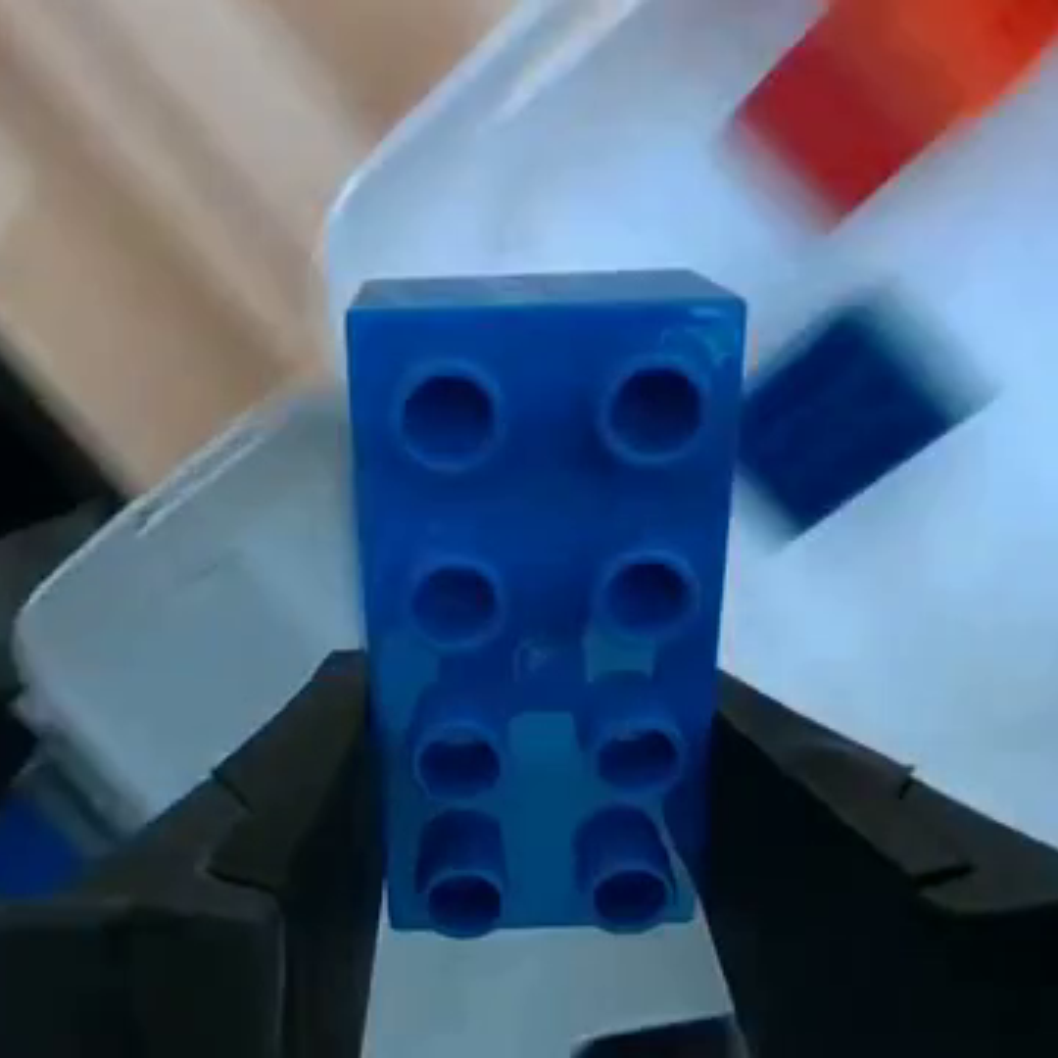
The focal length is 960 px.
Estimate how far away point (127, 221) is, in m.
0.274
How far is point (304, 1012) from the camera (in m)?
0.074
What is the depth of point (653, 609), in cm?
8.4
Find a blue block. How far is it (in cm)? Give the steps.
Position in the image: (542, 383)
Opposite edges: (365, 610), (721, 598)
Span in the image = sqrt((721 - 365)**2 + (610 - 598)**2) = 356 px
Physical span ~ 3.1 cm
Distance from the camera = focal length * physical span / span in the image = 960 * 3.1 / 356 = 8.4 cm
